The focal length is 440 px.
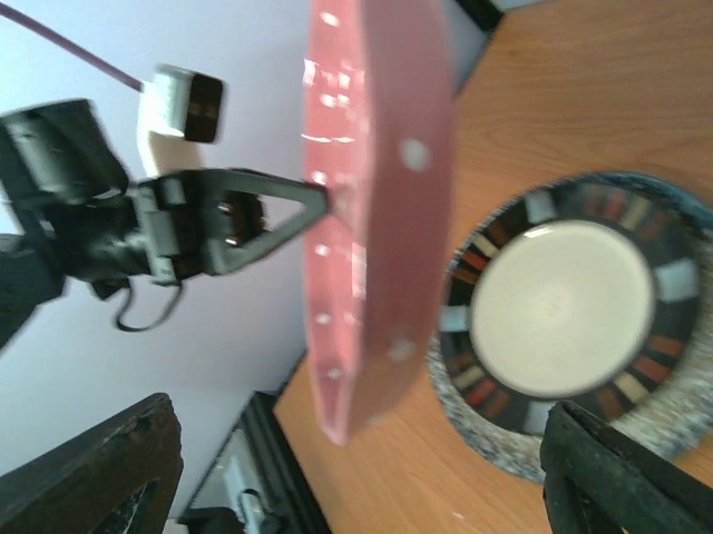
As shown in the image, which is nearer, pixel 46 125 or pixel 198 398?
pixel 46 125

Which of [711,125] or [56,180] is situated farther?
[711,125]

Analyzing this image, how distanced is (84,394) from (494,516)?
1.916 ft

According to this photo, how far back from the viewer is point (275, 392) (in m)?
0.763

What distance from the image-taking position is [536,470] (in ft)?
1.091

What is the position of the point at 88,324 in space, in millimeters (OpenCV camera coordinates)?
(-374, 83, 605)

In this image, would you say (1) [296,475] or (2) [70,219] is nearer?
(2) [70,219]

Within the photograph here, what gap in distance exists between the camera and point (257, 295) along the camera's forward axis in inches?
27.47

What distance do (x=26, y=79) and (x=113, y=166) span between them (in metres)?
0.319

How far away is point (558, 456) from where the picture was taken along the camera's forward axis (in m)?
0.087

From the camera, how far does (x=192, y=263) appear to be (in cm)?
27.2

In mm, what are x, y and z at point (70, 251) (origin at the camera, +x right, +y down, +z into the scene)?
(-199, -9, 301)

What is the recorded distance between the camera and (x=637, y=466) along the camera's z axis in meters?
0.063

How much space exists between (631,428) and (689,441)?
0.123 ft

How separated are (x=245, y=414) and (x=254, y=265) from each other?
0.262m

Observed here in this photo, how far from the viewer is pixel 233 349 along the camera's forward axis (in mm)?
712

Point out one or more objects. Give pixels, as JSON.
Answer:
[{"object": "plate", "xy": [379, 200]}]

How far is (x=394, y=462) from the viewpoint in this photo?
46.2 cm
